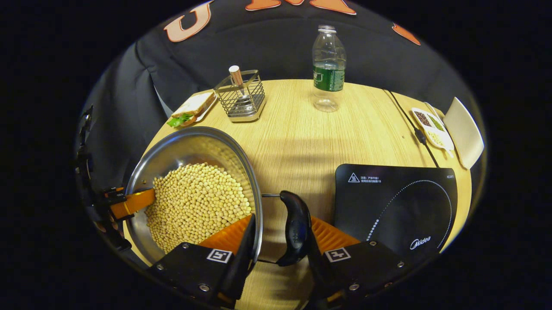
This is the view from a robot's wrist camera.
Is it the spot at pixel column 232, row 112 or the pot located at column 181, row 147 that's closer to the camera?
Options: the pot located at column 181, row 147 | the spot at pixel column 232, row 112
the pot located at column 181, row 147
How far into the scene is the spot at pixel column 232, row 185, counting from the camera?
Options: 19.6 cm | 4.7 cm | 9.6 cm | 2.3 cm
19.6 cm
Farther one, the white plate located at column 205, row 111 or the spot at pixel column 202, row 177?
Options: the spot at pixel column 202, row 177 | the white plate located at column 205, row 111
the white plate located at column 205, row 111
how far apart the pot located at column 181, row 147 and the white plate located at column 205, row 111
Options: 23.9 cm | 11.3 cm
23.9 cm
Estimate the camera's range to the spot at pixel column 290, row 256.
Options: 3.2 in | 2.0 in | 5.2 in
3.2 in
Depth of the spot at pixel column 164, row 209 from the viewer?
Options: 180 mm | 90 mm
180 mm
